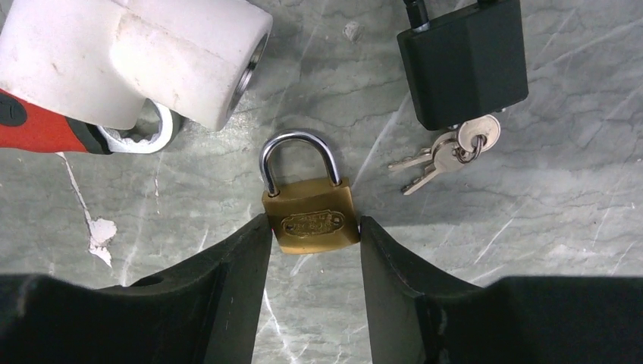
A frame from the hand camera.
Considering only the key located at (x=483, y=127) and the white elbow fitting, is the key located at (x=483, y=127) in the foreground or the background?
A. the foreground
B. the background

B

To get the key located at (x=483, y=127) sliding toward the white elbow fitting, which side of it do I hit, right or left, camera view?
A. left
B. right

B

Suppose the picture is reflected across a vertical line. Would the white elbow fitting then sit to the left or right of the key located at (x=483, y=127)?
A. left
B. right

B

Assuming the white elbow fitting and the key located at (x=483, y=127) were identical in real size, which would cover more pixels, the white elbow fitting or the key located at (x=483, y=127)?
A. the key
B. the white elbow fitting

B

